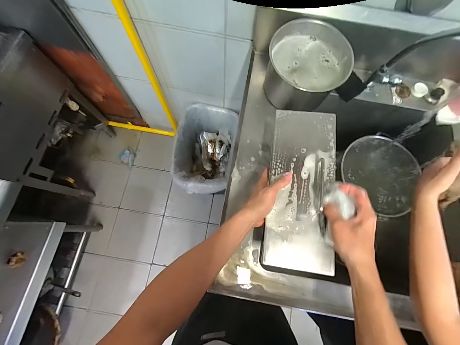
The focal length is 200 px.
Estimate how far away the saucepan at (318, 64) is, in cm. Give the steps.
Edges: (263, 83), (362, 83)
Actual size ~ 26.3 cm
Apparent size = 362 - 263 = 99 px
Depth = focal length * actual size / apparent size = 200 * 26.3 / 99 = 53.1 cm
